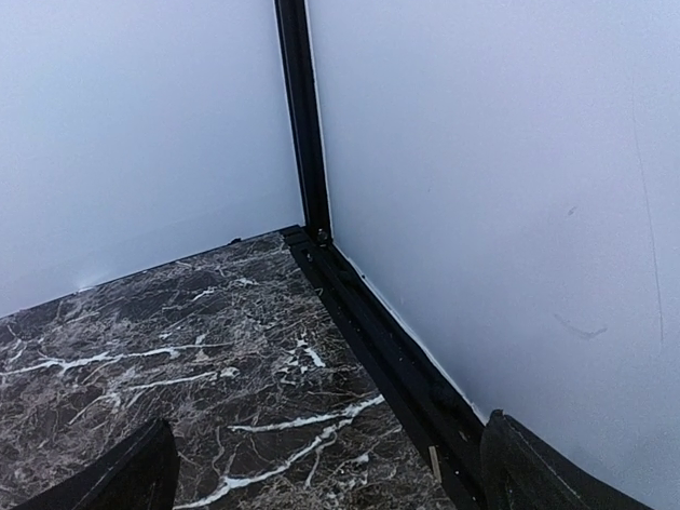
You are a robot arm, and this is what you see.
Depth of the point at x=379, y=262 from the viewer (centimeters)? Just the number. 40
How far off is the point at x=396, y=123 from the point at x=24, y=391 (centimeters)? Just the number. 45
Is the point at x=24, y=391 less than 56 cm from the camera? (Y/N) Y.
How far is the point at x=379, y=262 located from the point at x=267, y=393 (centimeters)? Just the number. 19
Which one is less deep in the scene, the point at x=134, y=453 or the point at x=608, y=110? point at x=134, y=453
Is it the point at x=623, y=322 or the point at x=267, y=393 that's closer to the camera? point at x=623, y=322
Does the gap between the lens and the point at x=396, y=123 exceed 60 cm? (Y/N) N.
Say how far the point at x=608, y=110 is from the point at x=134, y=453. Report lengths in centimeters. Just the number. 20
